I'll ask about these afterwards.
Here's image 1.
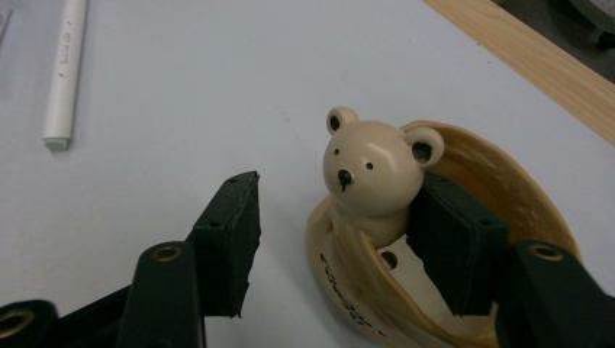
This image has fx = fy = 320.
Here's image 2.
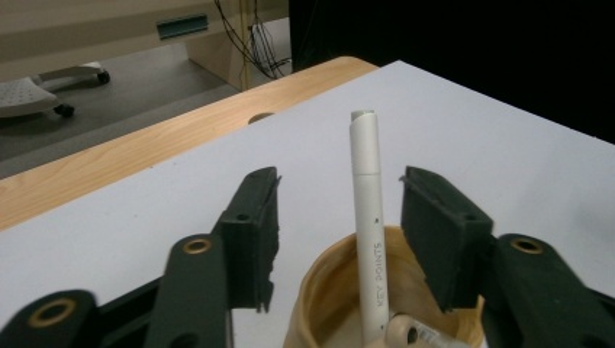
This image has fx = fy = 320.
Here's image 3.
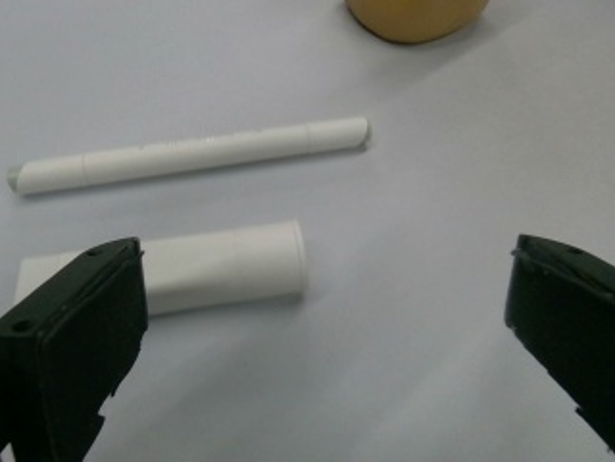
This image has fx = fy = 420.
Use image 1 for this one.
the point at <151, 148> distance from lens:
18.7 cm
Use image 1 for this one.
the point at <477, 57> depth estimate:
24.6 cm
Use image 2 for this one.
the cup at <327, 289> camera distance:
13.9 cm
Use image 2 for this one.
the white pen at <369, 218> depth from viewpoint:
13.1 cm
